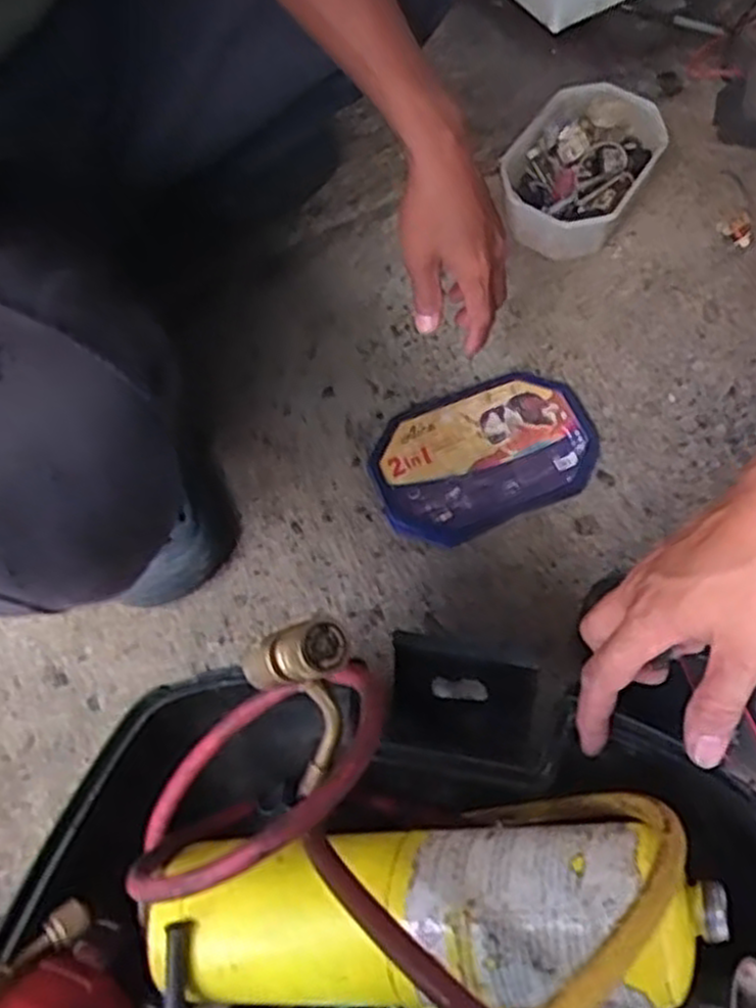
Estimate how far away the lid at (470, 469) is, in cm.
66.7
